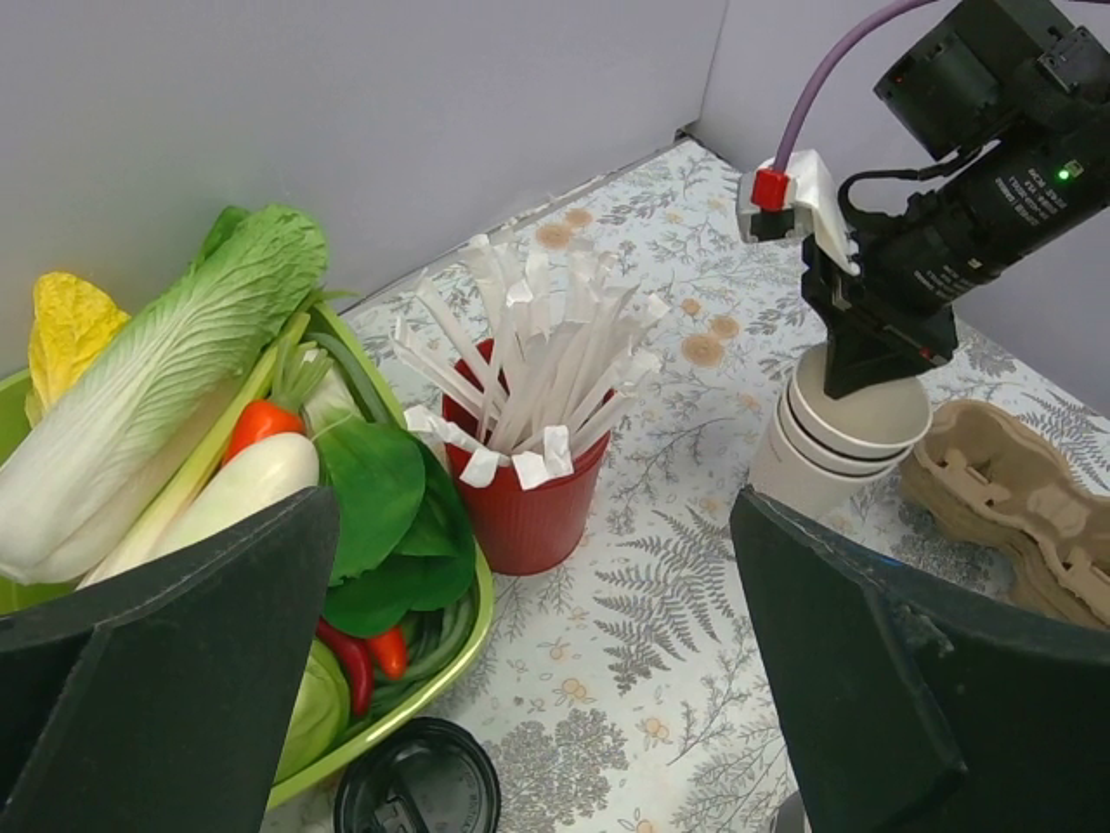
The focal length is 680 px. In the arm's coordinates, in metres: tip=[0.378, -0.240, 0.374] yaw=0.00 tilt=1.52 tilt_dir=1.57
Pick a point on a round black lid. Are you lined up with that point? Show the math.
Round black lid: at (429, 780)
Spot straight below the gripper: (498, 770)
Gap right in the image ~ -0.041 m
Gap up in the image ~ -0.005 m
Image right, in the arm's axes = (cos(yaw), sin(yaw)) = (cos(0.00), sin(0.00)) = (1.000, 0.000)
Image up, in the arm's axes = (-sin(yaw), cos(yaw)) = (0.000, 1.000)
Move = gap right * image right + gap up * image up = -0.041 * (1.000, 0.000) + (-0.005) * (0.000, 1.000) = (-0.041, -0.005) m
New position = tip + move = (0.378, -0.240) + (-0.041, -0.005) = (0.337, -0.245) m
Length of the move = sqrt((-0.041)**2 + (-0.005)**2) = 0.041 m
Lined up (within 0.02 m)? 0.041 >= 0.02, so no
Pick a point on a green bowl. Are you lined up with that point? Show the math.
Green bowl: at (418, 701)
Spot straight below the gripper: (498, 770)
Gap right in the image ~ -0.047 m
Gap up in the image ~ 0.026 m
Image right, in the arm's axes = (cos(yaw), sin(yaw)) = (cos(0.00), sin(0.00)) = (1.000, 0.000)
Image up, in the arm's axes = (-sin(yaw), cos(yaw)) = (0.000, 1.000)
Move = gap right * image right + gap up * image up = -0.047 * (1.000, 0.000) + 0.026 * (0.000, 1.000) = (-0.047, 0.026) m
New position = tip + move = (0.378, -0.240) + (-0.047, 0.026) = (0.331, -0.214) m
Length of the move = sqrt((-0.047)**2 + 0.026**2) = 0.054 m
Lined up (within 0.02 m)? 0.054 >= 0.02, so no
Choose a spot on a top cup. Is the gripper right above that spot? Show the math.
Top cup: at (876, 420)
Spot straight below the gripper: (498, 770)
Gap right in the image ~ 0.227 m
Gap up in the image ~ 0.183 m
Image right, in the arm's axes = (cos(yaw), sin(yaw)) = (cos(0.00), sin(0.00)) = (1.000, 0.000)
Image up, in the arm's axes = (-sin(yaw), cos(yaw)) = (0.000, 1.000)
Move = gap right * image right + gap up * image up = 0.227 * (1.000, 0.000) + 0.183 * (0.000, 1.000) = (0.227, 0.183) m
New position = tip + move = (0.378, -0.240) + (0.227, 0.183) = (0.605, -0.057) m
Length of the move = sqrt(0.227**2 + 0.183**2) = 0.292 m
Lined up (within 0.02 m)? 0.292 >= 0.02, so no
